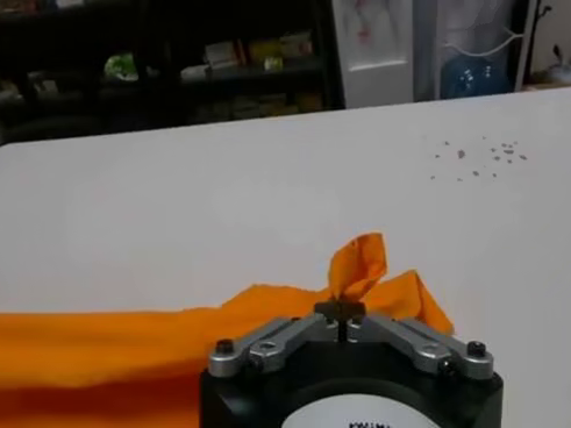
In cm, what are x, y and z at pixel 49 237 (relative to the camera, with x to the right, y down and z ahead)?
(-30.8, 3.1, 52.5)

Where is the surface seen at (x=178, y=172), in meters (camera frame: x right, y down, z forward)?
(-0.156, -0.061, 0.575)

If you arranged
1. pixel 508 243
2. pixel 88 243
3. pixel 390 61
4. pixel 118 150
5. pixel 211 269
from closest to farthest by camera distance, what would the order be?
1. pixel 508 243
2. pixel 211 269
3. pixel 88 243
4. pixel 118 150
5. pixel 390 61

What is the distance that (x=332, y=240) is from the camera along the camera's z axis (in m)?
0.399

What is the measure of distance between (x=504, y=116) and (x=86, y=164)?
2.139 feet

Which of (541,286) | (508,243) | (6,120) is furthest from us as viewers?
(6,120)

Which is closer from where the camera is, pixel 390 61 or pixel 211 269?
pixel 211 269

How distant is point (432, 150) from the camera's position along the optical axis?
477mm

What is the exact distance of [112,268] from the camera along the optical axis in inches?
17.67

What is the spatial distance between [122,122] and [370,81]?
97.7cm

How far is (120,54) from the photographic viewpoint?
77.02 inches

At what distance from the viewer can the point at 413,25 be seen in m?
1.551

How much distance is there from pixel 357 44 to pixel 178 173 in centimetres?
122.1

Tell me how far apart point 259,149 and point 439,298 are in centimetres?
35.0

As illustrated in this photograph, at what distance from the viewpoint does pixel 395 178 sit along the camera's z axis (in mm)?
451

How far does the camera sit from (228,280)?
15.41 inches

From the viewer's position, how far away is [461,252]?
1.140ft

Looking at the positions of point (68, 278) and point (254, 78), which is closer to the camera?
point (68, 278)

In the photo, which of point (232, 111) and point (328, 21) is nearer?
point (328, 21)

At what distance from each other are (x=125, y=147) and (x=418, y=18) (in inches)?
55.28

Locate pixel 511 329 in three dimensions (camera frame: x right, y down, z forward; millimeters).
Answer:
(176, 91, 281)

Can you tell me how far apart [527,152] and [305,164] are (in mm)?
276

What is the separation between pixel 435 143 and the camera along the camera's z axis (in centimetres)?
48.6
